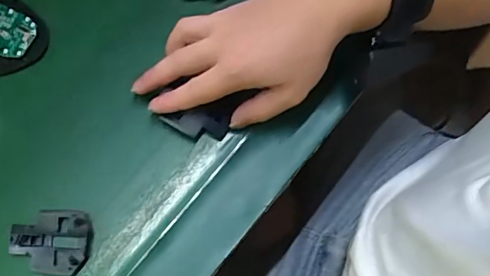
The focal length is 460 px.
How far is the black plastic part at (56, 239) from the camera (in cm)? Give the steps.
Edges: (8, 243), (92, 243)
Physical span: about 7.1 cm
Span in pixels = 92 - 8 = 84 px
Depth = focal length * physical span / span in pixels = 460 * 7.1 / 84 = 38.9 cm
